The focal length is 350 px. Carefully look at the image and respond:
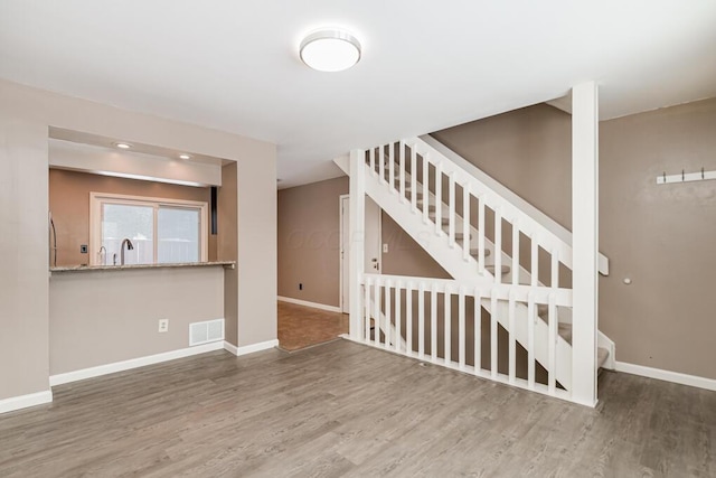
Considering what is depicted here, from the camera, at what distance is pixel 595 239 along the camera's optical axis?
8.23 ft

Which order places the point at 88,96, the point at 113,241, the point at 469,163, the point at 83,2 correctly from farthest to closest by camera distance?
the point at 113,241, the point at 469,163, the point at 88,96, the point at 83,2

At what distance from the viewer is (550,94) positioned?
2.72m

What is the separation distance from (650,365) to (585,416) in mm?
1242

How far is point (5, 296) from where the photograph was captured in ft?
7.99

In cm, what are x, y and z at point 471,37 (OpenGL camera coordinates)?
(64, 114, -197)

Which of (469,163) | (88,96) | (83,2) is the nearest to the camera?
(83,2)

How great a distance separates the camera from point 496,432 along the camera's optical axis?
216 cm

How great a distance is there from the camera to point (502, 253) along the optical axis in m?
3.78

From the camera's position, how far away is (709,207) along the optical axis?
2.79m

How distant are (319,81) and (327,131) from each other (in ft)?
3.64

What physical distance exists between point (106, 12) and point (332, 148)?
8.69ft

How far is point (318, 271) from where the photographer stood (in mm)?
6379

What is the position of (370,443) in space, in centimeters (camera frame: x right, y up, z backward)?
(8, -120, -205)

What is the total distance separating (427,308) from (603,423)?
8.26 feet

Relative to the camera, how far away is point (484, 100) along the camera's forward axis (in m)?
2.83

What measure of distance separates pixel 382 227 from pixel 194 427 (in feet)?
12.1

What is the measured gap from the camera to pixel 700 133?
9.29 feet

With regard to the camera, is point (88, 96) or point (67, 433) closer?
point (67, 433)

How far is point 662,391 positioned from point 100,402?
432 centimetres

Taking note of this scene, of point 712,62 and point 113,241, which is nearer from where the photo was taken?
point 712,62

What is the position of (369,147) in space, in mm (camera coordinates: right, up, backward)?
(140, 1095, -4168)

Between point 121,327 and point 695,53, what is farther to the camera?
point 121,327
